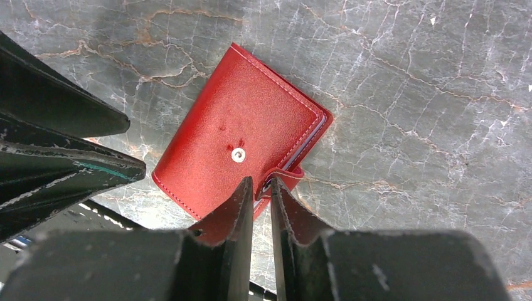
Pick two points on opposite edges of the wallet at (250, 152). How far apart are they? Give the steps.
Physical size ≈ 8.4 cm
Edges: (188, 113), (297, 183)
Size in pixels = sqrt((297 - 188)^2 + (183 - 113)^2) = 130 px
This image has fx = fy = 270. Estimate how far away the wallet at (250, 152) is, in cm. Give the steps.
Depth = focal length * physical size / size in pixels = 270 * 8.4 / 130 = 17.4 cm
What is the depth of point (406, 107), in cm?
17.3
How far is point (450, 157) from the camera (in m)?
0.178
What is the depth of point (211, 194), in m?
0.178
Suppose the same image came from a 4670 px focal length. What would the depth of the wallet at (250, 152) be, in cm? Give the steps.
Depth = focal length * physical size / size in pixels = 4670 * 8.4 / 130 = 301.8 cm
